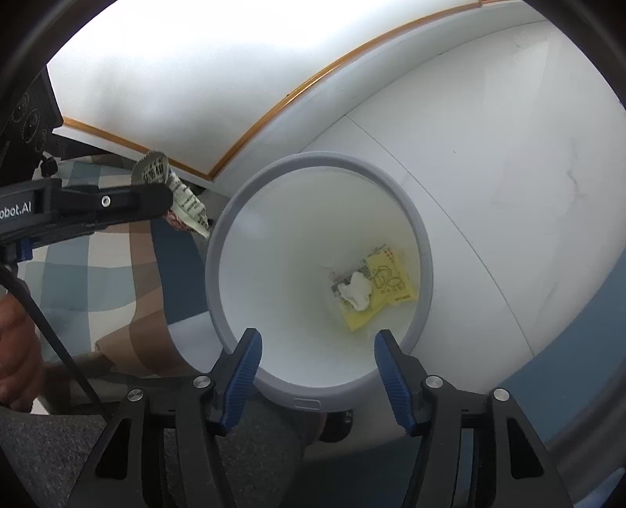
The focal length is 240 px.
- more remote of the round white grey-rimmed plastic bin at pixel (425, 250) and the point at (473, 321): point at (473, 321)
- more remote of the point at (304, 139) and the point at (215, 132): point at (304, 139)
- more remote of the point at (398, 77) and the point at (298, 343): point at (398, 77)
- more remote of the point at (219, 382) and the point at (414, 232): point at (414, 232)
